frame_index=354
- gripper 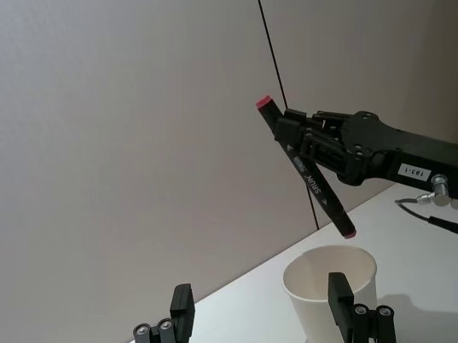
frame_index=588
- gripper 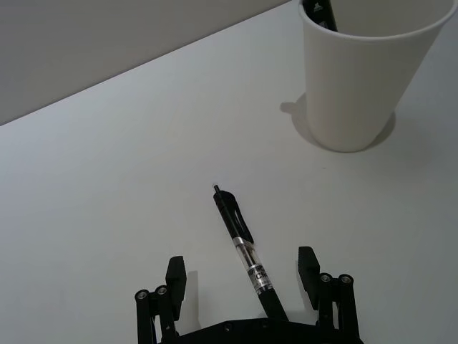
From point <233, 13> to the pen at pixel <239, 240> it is 32.9 centimetres.
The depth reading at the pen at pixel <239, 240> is 19.4 centimetres.
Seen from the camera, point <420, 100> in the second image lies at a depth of 26.1 centimetres.
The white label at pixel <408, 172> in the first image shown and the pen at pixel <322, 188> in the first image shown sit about 6.5 centimetres from each other.
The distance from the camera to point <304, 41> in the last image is 18.0 centimetres.
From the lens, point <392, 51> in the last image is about 15.3 centimetres away.
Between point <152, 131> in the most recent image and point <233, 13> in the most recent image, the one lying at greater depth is point <233, 13> in the most recent image.
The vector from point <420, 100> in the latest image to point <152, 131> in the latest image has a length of 26.0 centimetres.
